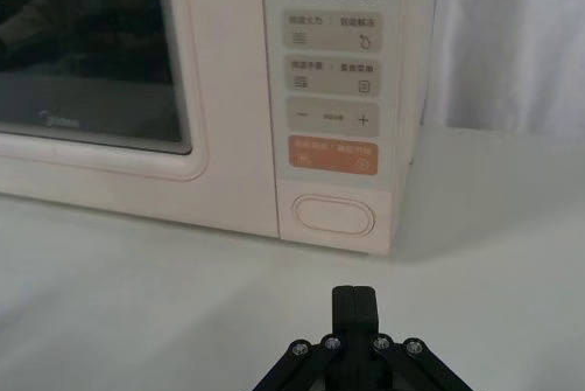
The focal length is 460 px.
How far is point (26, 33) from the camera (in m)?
0.317
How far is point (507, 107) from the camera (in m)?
0.603
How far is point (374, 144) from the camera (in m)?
0.284
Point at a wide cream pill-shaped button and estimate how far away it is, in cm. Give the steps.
Position in the image: (331, 215)
Opposite edges: (292, 207), (374, 221)
Apparent size = √((374 − 292)² + (221 − 207)²) = 83 px
Real size ≈ 5.7 cm
Depth = focal length × real size ÷ apparent size = 460 × 5.7 ÷ 83 = 31.6 cm
